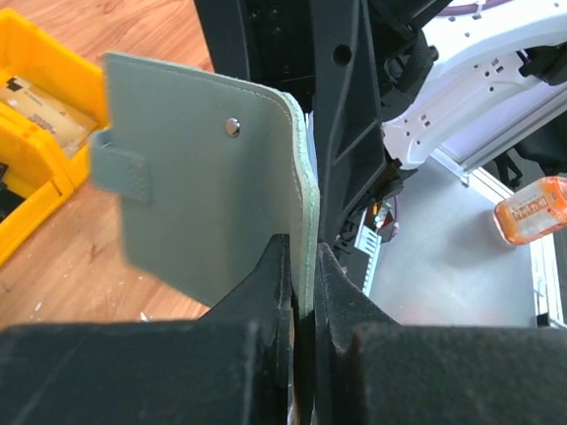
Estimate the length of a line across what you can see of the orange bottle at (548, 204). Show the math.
Physical size ≈ 10.3 cm
Edges: (537, 180), (560, 229)
Size in pixels = √((560 − 537)² + (229 − 180)²) = 54 px
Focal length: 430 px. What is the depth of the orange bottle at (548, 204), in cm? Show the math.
Distance = focal length × physical size / size in pixels = 430 × 10.3 / 54 = 82.0 cm
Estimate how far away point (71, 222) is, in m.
0.466
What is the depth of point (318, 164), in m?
0.163
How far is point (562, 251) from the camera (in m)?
2.755
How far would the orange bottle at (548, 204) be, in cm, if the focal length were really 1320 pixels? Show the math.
Distance = focal length × physical size / size in pixels = 1320 × 10.3 / 54 = 251.8 cm
